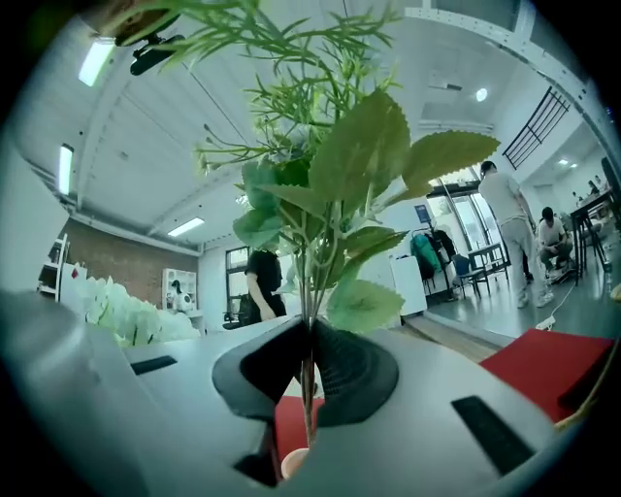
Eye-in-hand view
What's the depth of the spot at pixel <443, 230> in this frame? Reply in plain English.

The spot at pixel <443, 230> lies at roughly 272 cm from the camera.

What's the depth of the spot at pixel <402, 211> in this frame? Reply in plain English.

The spot at pixel <402, 211> lies at roughly 312 cm from the camera.

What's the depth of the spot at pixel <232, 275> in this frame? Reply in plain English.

The spot at pixel <232, 275> lies at roughly 401 cm from the camera.

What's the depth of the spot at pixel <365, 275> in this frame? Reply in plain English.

The spot at pixel <365, 275> lies at roughly 251 cm from the camera.

